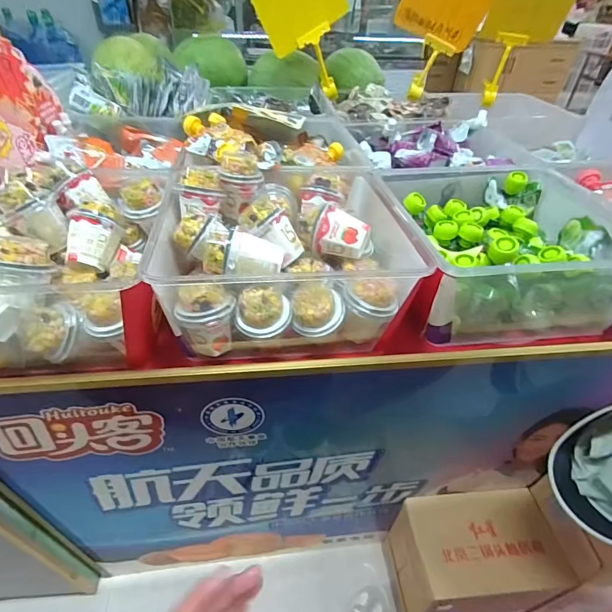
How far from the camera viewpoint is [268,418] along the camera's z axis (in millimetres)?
968

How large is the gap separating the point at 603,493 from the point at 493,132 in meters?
1.036

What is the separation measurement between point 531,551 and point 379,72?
1.217 meters

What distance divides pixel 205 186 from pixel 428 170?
369 millimetres

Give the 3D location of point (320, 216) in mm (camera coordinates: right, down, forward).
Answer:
(17, -109, 473)

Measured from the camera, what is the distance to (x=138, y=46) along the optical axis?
1.119 meters

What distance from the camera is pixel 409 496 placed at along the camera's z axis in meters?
0.727

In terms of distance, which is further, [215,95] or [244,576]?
[215,95]

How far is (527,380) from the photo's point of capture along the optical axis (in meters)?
0.698

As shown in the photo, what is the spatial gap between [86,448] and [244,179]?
43.5 cm

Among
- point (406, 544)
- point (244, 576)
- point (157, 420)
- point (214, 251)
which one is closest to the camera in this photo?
point (244, 576)

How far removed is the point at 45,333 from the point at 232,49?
110.1cm

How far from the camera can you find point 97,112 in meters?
0.828

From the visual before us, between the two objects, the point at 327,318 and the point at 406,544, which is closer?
the point at 327,318

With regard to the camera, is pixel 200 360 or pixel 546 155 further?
pixel 546 155

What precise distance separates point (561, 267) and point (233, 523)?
69.5cm

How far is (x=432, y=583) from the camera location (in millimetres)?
608

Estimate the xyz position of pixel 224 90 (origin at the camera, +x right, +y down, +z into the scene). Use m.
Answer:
(-0.212, -0.548, 0.992)

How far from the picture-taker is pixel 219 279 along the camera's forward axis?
0.351m

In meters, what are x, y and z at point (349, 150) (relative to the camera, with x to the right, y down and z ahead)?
(0.087, -0.309, 0.775)

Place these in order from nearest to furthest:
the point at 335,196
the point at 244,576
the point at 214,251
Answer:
the point at 244,576
the point at 214,251
the point at 335,196

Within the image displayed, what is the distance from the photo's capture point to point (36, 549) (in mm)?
619

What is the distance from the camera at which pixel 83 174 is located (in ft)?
1.699
